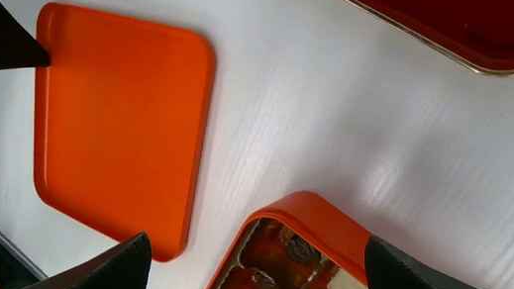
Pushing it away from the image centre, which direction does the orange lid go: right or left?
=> left
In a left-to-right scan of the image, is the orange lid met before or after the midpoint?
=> before
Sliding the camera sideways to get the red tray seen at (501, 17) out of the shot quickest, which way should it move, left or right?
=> left
